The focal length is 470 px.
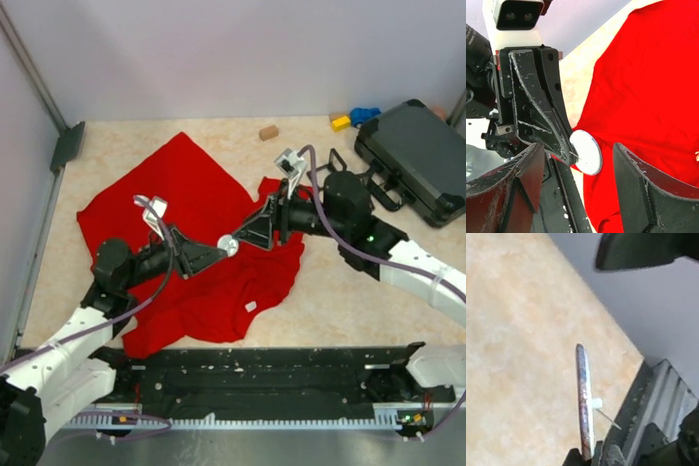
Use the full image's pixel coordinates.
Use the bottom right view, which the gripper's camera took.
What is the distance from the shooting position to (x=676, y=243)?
20.2cm

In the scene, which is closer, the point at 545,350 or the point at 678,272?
the point at 545,350

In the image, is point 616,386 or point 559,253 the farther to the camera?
point 559,253

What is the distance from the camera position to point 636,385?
2.377ft

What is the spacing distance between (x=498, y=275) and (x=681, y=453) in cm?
31.5

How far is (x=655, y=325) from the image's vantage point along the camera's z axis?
2.775 feet

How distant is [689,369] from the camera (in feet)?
2.832

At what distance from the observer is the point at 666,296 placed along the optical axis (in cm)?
82.3

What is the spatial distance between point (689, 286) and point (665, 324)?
0.268 feet

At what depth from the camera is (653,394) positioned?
0.738 meters

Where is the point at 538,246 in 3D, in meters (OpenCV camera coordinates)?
(-0.066, -0.154, 0.724)

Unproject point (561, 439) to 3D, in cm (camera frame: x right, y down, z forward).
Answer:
(-2.4, 10.0, 51.0)

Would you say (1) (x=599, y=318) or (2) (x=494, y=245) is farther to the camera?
(1) (x=599, y=318)

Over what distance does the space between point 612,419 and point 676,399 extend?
222 millimetres

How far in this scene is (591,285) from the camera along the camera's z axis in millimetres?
846

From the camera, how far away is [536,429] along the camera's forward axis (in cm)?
48.7

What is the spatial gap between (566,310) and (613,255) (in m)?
0.522

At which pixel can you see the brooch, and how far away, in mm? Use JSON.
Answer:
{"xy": [583, 402], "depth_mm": 129}
